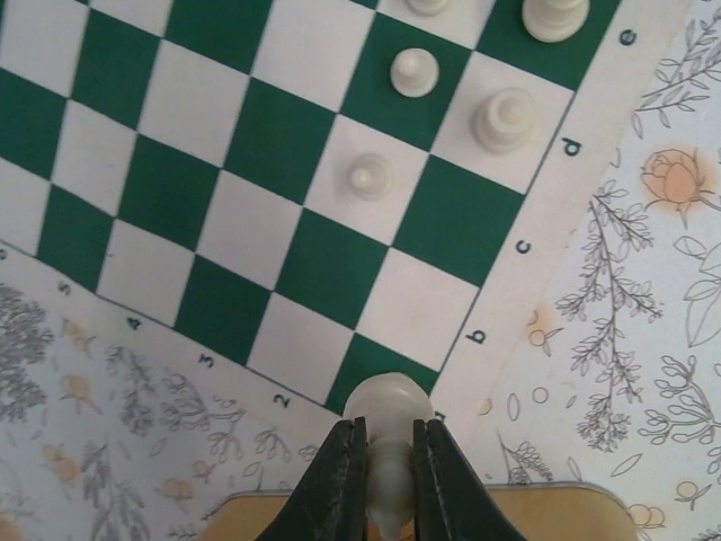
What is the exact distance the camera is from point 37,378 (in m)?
0.24

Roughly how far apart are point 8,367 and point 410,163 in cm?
22.1

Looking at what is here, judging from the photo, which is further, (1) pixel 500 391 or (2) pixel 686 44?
(1) pixel 500 391

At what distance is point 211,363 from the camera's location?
0.21 metres

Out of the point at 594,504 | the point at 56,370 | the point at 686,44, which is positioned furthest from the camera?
the point at 56,370

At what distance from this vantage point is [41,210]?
0.721ft

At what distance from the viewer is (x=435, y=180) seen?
17.6 cm

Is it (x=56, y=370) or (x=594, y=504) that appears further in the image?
(x=56, y=370)

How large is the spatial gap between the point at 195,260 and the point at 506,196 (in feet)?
0.42

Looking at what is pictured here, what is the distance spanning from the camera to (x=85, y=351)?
0.23m

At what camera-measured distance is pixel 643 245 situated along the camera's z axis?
0.16m

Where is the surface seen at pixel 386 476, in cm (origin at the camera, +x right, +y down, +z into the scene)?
(0.5, 3.7, 8.7)

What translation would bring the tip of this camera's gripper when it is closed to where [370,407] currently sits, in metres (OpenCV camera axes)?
(-0.003, -0.005, 0.008)

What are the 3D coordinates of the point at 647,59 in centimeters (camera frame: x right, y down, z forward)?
(9.2, -6.8, 15.2)

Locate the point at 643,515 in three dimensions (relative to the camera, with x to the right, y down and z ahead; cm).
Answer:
(11.0, 9.5, 18.2)

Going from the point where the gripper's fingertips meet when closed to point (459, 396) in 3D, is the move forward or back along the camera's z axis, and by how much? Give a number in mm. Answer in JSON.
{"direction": "forward", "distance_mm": 94}

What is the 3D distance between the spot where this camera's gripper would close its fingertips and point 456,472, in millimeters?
29

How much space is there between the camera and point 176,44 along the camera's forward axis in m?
0.19

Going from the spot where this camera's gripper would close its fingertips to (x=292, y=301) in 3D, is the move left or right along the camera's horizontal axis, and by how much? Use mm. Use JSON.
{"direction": "left", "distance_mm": 33}

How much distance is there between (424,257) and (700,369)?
4.17 inches

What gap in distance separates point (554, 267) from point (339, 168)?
87 mm

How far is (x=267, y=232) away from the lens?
0.642 ft

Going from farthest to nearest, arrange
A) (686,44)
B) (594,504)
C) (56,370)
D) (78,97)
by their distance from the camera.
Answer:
(56,370) → (78,97) → (594,504) → (686,44)

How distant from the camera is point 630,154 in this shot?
6.29 inches

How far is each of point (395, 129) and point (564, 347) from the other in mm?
102

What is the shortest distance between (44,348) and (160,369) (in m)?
0.06

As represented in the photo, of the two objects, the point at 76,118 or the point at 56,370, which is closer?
the point at 76,118
